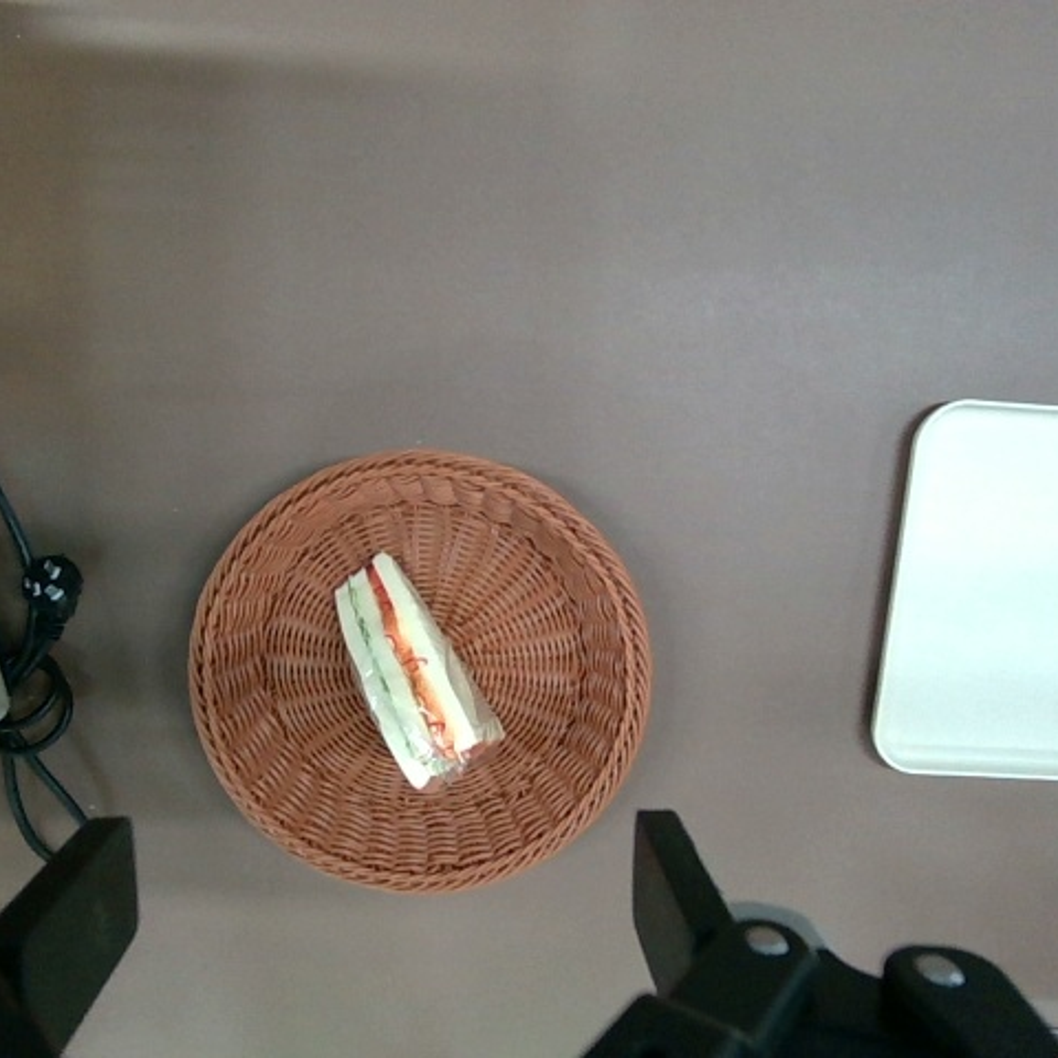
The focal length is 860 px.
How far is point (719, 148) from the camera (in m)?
0.544
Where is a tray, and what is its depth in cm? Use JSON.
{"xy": [997, 640], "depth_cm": 60.4}
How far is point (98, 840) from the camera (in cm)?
13.2
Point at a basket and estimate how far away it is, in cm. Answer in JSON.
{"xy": [556, 772], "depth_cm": 58.8}
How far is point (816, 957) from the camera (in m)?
0.103
